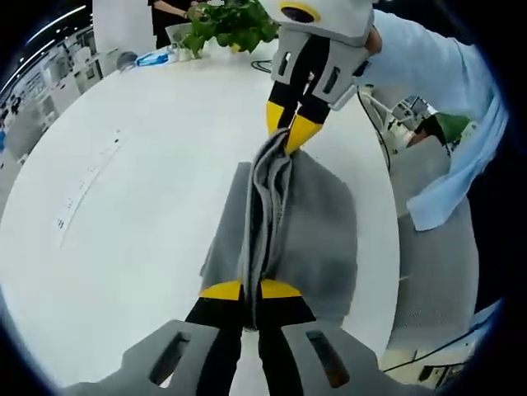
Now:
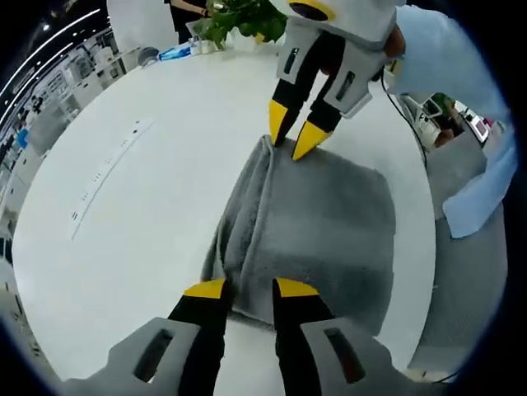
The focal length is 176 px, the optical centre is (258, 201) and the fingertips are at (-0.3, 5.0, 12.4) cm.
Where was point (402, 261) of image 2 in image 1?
[367, 256]
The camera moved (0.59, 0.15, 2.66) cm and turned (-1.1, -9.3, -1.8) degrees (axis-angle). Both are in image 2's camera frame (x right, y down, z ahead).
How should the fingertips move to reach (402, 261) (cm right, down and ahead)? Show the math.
Match in image 1: (367, 256)
Lens distortion: too large to triangulate
Estimated depth ≈ 16.2 cm
Right of the camera ≈ 19.0 cm
Down from the camera ≈ 8.0 cm
From the fingertips = (right, down, depth) - fingertips = (19.0, 8.0, 16.2) - (-0.3, 5.0, 12.4) = (19.3, 3.0, 3.8) cm
Is that point where the fingertips would close? no
